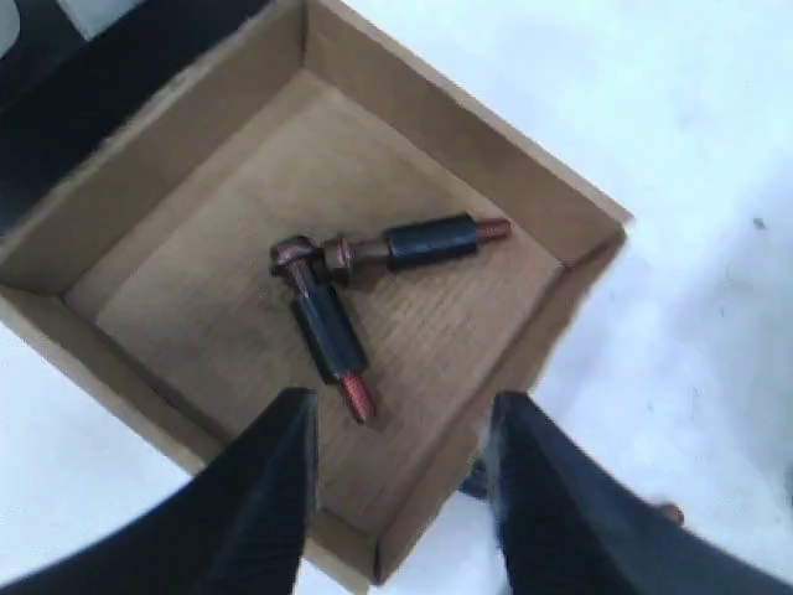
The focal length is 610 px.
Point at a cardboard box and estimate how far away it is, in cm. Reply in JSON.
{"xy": [310, 127], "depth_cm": 25.8}
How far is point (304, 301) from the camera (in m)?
0.221
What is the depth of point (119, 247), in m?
0.235
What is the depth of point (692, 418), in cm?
24.2
